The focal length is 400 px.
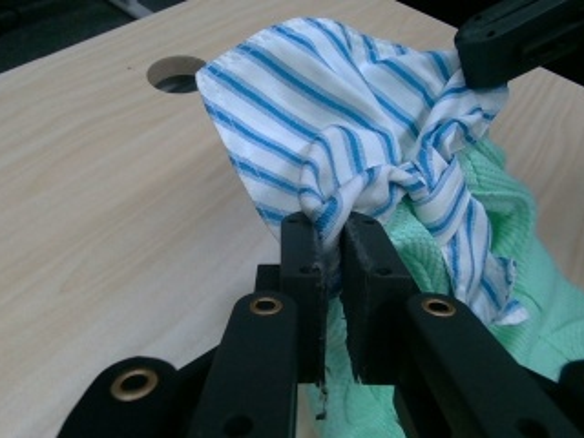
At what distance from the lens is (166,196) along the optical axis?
0.232 m

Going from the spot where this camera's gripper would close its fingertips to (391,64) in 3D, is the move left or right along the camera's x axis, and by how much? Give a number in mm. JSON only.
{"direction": "right", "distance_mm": 27}

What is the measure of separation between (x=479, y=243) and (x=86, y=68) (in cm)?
30.1

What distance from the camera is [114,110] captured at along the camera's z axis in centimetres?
27.1

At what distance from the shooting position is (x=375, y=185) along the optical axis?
0.107 m

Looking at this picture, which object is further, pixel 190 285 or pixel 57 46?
pixel 57 46

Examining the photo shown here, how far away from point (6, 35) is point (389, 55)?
1.752 m

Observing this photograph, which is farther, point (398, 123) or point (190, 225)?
point (190, 225)

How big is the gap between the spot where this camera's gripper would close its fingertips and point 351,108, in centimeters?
4.9

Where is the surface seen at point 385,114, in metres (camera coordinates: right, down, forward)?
(0.032, -0.036, 0.137)

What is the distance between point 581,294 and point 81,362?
260 millimetres

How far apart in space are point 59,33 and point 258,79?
168.9cm

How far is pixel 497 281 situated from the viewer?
140 mm

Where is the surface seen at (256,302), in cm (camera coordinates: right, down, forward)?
(-0.7, 1.5, 7.2)

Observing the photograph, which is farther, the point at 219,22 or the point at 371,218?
the point at 219,22

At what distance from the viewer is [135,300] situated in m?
0.193

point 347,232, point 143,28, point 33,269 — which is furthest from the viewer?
point 143,28

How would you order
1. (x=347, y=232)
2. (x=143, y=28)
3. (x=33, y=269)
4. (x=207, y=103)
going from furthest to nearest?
(x=143, y=28), (x=33, y=269), (x=207, y=103), (x=347, y=232)

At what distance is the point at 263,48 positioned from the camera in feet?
0.419

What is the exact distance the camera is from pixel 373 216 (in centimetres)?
11.2

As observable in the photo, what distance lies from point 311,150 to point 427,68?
0.069 meters

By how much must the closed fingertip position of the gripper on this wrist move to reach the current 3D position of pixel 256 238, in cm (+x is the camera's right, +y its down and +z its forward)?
(-3.0, 0.4, 10.9)

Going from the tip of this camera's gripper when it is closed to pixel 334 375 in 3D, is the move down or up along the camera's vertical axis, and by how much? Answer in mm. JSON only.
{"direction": "down", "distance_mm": 43}

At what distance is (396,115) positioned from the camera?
14.3 cm

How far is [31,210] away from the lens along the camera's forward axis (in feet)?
0.710

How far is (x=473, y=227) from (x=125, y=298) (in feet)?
0.523

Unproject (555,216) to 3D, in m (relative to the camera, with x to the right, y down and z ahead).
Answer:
(0.173, -0.002, 0.258)
